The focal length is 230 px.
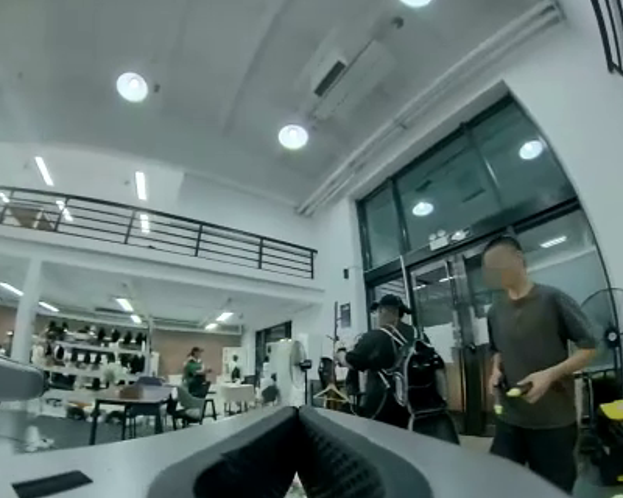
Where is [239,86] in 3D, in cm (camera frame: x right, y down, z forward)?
(-145.2, -347.4, 452.3)

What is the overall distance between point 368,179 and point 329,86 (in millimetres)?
2237

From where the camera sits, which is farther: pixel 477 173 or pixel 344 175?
pixel 344 175

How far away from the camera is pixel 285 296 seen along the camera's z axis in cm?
533.1

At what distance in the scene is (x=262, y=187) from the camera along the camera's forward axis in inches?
252.00

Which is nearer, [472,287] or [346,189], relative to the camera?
[472,287]

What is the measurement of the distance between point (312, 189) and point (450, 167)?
402.7 centimetres

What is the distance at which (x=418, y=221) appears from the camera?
449.1 centimetres

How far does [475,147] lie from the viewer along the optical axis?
3714 millimetres

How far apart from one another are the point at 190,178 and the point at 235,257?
8.255 ft

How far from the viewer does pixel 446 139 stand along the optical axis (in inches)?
168.65

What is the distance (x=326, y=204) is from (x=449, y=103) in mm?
3821

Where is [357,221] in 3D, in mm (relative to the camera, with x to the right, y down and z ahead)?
(1126, -680, 5841)

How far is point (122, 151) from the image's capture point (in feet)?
15.138

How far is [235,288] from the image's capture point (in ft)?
15.441

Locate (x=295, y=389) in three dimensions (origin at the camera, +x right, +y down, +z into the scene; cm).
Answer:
(-37.3, 336.9, 502.4)

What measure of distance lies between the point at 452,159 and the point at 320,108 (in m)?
2.757

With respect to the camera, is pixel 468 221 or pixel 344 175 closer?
pixel 468 221

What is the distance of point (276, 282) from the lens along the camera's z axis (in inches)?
206.10

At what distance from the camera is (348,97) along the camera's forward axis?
451.2 cm

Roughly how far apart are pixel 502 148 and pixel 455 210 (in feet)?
4.346
